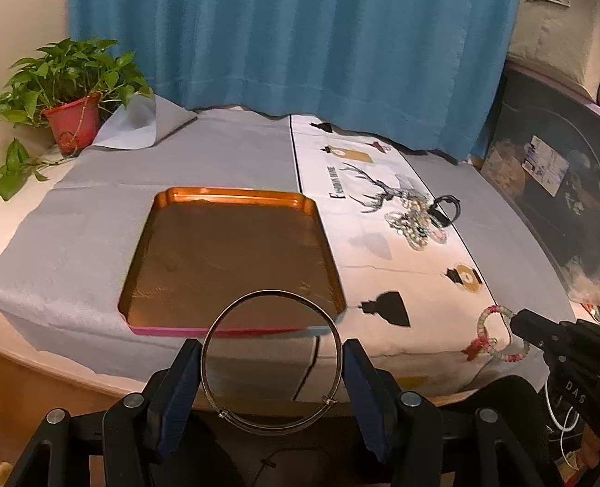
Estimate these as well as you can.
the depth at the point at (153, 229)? 36.7 cm
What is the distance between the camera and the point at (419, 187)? 62.1 cm
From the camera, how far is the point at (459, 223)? 54.3 cm
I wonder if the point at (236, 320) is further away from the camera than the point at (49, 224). no
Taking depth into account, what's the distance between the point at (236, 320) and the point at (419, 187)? 52.9 cm
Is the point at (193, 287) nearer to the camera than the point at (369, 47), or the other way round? the point at (193, 287)
